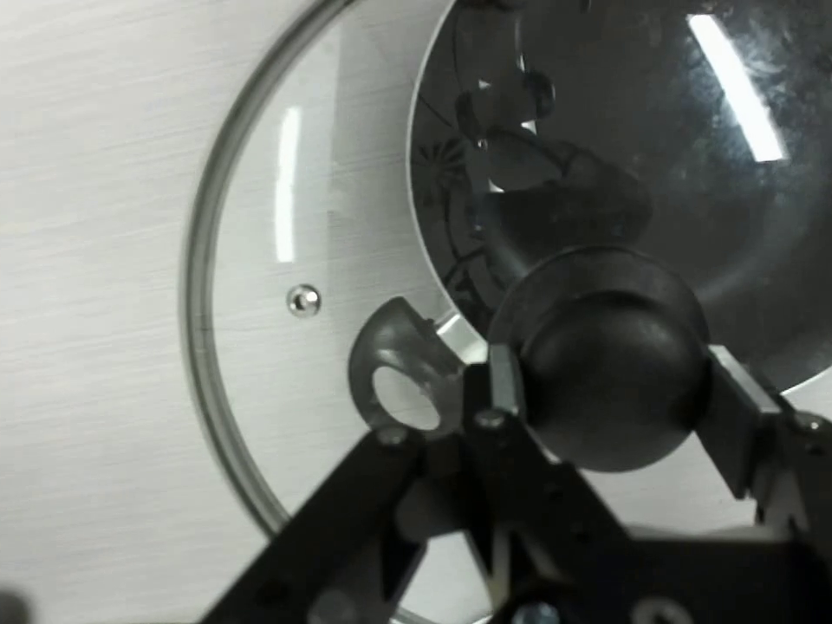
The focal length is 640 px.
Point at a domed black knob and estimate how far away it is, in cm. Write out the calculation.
Location: (600, 319)
Edge pixels: (563, 254), (657, 460)
Apparent size = √((657 - 563)² + (460 - 254)²) = 226 px
Real size ≈ 6.0 cm
Distance from the camera = focal length · real size / apparent size = 640 · 6.0 / 226 = 17.0 cm
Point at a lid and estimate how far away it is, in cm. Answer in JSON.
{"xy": [614, 161], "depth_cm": 20.8}
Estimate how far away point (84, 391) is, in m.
0.470
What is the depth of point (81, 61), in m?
0.396
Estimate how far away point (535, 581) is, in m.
0.088
